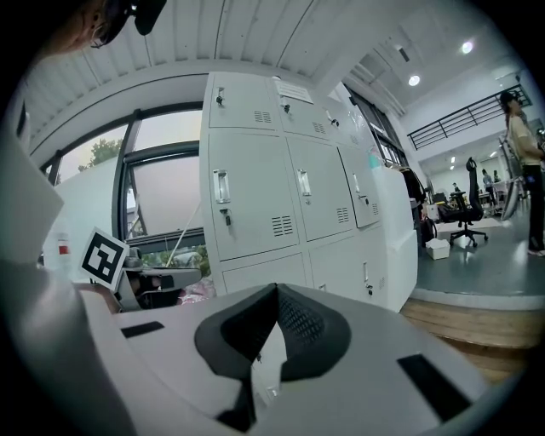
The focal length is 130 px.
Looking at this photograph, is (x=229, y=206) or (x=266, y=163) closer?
(x=229, y=206)

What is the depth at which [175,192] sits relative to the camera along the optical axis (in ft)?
3.167

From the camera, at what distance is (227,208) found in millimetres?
372

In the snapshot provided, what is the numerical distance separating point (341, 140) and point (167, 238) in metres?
1.396

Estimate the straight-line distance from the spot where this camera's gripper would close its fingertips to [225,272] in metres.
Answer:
0.293

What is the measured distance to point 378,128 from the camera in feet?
9.475

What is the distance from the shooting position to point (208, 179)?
361mm

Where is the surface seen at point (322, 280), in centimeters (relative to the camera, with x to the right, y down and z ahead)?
(18.7, 23.7, 45.6)

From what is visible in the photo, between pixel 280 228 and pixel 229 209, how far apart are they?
17.3 centimetres

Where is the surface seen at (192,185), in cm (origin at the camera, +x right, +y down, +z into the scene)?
(-73.3, -31.2, 103.2)

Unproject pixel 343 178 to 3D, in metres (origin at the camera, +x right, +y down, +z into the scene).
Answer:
(0.337, -0.200, 0.564)

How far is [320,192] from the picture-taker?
1.640ft

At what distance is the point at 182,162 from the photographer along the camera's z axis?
101.0cm

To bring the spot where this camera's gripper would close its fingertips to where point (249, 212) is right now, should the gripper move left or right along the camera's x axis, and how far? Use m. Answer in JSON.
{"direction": "left", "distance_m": 0.068}

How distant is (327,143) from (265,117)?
12.80 inches

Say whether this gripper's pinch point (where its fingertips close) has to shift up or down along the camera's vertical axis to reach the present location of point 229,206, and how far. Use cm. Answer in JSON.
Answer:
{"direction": "up", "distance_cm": 9.3}

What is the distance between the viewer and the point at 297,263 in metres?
0.428

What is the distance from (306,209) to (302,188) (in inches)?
3.12

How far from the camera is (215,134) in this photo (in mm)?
383

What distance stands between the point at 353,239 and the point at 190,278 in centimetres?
62.3

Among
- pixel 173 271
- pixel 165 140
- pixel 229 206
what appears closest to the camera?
pixel 173 271

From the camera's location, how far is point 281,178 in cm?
44.6

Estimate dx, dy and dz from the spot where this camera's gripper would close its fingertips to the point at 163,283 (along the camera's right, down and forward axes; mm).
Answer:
(-153, 41, 35)

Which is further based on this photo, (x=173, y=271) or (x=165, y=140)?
(x=165, y=140)

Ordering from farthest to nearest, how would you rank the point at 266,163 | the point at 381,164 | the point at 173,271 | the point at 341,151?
the point at 381,164, the point at 341,151, the point at 266,163, the point at 173,271

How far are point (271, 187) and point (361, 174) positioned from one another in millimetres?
570
